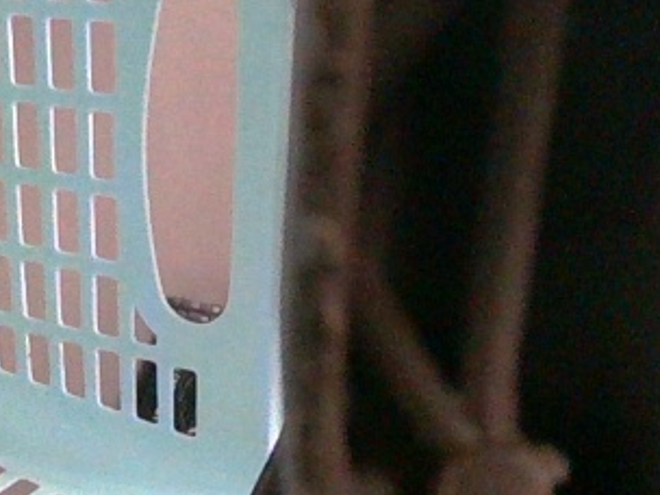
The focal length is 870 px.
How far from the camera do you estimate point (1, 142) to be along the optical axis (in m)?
0.278

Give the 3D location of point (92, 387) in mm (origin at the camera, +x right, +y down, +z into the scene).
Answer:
(-80, 47, 285)

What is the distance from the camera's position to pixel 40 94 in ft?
0.865

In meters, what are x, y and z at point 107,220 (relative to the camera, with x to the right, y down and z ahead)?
(-0.070, -0.009, 0.270)

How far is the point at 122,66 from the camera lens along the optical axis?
241 millimetres

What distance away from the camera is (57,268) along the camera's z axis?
0.281 m

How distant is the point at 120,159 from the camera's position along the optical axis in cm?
25.3

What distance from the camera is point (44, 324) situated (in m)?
0.291

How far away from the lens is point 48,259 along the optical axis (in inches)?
11.11

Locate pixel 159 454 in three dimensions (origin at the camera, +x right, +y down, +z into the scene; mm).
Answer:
(-55, 67, 274)

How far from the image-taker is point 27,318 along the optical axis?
29.3cm

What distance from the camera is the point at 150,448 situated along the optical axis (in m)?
0.276
